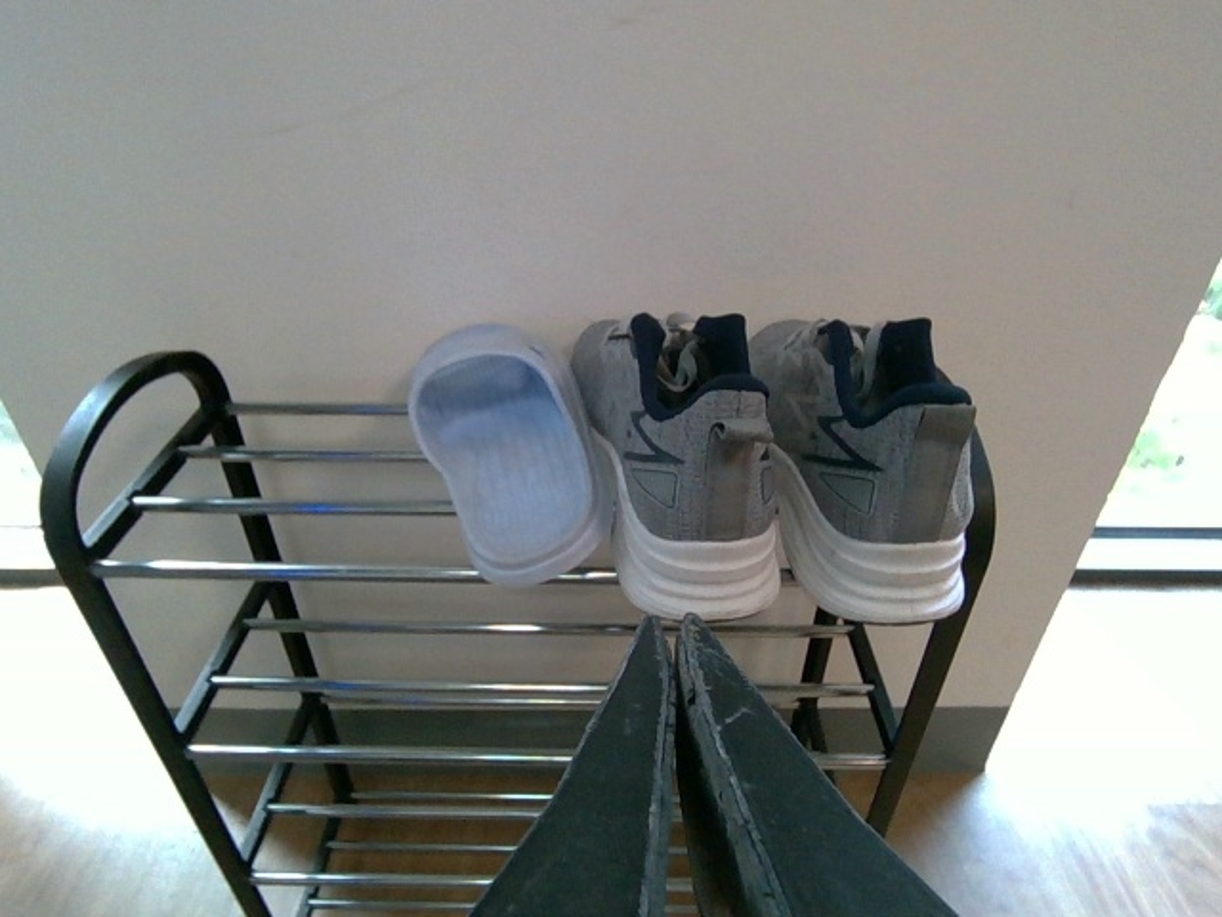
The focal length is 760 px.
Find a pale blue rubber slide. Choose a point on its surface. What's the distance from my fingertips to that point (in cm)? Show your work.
Where the fingertips would meet: pixel (671, 638), depth ≈ 10.0 cm
Pale blue rubber slide: pixel (493, 405), depth ≈ 48.4 cm
Ahead = object depth - fingertip depth = 48.4 - 10.0 = 38.4 cm
Right of the fingertips ≈ -8.3 cm
Down from the fingertips ≈ -6.2 cm
Straight-line distance = √(ahead² + right² + down²) = √(38.4² + (-8.3)² + (-6.2)²) = 39.8 cm
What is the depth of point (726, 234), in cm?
50.9
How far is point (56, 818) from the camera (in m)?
0.857
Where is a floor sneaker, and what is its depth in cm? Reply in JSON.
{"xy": [871, 428], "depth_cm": 32.7}
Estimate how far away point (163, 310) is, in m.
0.532
